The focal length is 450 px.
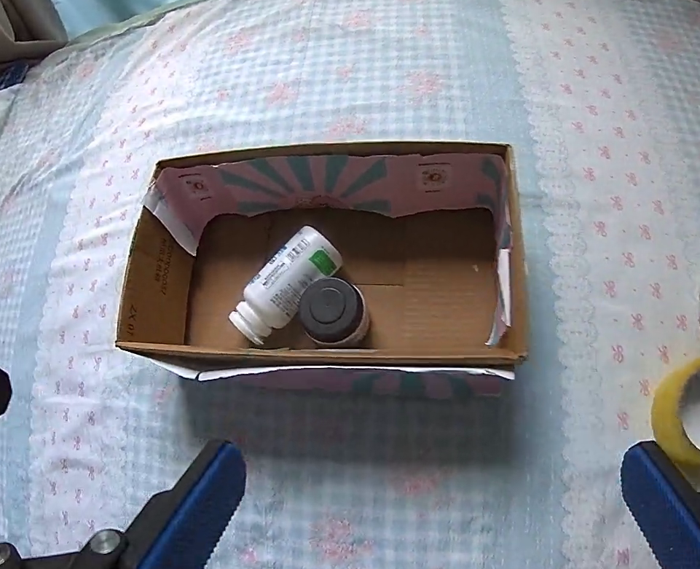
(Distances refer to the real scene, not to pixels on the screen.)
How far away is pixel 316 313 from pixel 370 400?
0.285 feet

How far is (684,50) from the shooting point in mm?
426

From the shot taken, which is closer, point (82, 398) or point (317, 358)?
point (317, 358)

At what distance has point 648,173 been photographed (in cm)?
38.2

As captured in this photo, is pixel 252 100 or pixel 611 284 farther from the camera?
pixel 252 100

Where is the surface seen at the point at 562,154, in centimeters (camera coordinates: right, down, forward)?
(21.1, -13.7, 40.7)

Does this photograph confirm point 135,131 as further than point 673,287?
Yes

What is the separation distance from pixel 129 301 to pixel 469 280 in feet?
0.976

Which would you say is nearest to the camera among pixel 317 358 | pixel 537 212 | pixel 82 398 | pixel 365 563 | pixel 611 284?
pixel 317 358

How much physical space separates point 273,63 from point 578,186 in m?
0.412

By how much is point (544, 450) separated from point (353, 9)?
597mm

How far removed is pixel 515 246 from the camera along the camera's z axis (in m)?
0.290

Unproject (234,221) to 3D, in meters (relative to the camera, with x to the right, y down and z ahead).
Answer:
(-0.122, -0.066, 0.455)

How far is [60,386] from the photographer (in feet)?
1.462

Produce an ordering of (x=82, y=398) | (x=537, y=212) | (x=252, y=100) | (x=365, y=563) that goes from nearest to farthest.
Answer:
(x=365, y=563) → (x=537, y=212) → (x=82, y=398) → (x=252, y=100)

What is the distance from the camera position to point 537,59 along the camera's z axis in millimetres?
458

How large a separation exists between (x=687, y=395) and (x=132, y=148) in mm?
711

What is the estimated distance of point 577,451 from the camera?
1.035ft

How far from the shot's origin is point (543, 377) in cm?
34.6

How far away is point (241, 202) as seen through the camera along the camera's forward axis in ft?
1.390

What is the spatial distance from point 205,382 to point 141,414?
0.086 meters

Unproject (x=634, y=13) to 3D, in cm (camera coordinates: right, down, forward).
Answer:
(38.4, -41.0, 46.1)

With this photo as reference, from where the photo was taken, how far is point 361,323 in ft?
1.192
